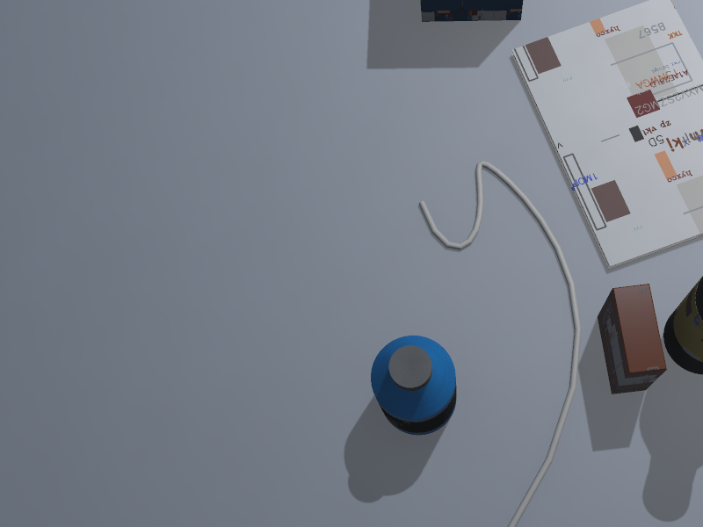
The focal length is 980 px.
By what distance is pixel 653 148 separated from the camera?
0.83 m

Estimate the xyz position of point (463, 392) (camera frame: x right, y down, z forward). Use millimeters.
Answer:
(91, 105, 797)

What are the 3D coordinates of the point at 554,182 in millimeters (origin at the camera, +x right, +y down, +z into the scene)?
(175, -70, 842)

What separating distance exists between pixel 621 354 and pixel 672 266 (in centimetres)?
13.0

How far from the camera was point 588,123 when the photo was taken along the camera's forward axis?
0.84m

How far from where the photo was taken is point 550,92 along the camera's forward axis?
858 mm

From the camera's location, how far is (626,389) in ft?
2.52

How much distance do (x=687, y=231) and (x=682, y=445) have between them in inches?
6.91

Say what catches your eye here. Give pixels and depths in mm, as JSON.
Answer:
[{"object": "bottle", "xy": [415, 384], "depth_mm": 675}, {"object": "box", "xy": [631, 339], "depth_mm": 708}]

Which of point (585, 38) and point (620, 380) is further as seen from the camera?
point (585, 38)

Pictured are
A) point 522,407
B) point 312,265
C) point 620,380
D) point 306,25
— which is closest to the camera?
point 620,380

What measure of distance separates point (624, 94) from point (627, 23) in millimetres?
70

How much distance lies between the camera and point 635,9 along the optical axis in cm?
87.3

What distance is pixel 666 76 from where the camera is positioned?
0.85 meters

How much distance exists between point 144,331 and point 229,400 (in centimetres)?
9.8

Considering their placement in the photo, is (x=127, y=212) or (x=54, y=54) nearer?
(x=127, y=212)

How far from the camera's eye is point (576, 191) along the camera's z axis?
0.83 m

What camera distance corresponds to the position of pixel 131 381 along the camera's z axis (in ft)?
2.72
